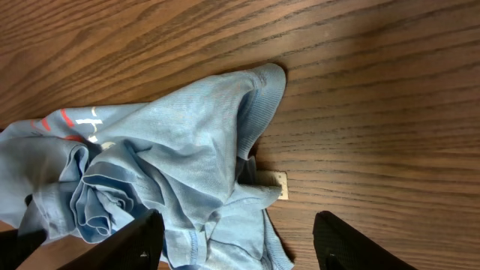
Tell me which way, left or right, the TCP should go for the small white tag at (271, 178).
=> right
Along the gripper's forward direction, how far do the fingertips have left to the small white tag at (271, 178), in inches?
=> ~3.6in
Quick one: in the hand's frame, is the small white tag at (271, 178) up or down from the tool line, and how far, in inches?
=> 1.7in down
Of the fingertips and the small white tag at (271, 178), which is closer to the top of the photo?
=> the small white tag at (271, 178)
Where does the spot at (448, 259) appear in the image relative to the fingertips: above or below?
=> below
